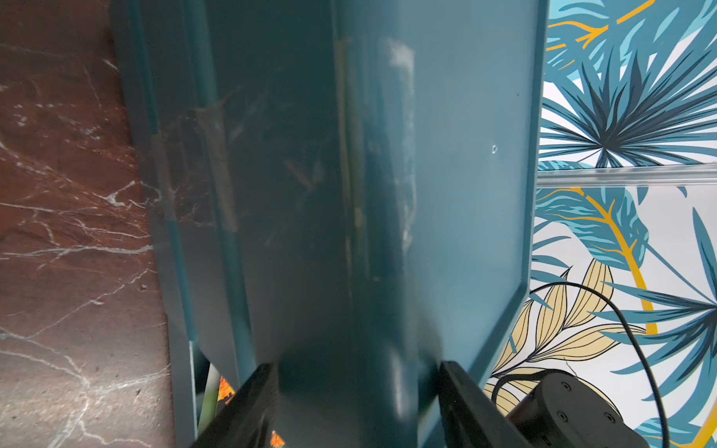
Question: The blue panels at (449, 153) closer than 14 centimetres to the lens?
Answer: yep

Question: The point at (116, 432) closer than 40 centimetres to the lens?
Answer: yep

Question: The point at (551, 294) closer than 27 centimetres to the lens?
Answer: nope

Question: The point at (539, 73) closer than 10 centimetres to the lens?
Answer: nope

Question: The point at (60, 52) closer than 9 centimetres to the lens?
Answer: nope

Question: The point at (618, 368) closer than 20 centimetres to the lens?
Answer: nope

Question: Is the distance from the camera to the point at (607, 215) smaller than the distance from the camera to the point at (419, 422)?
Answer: nope

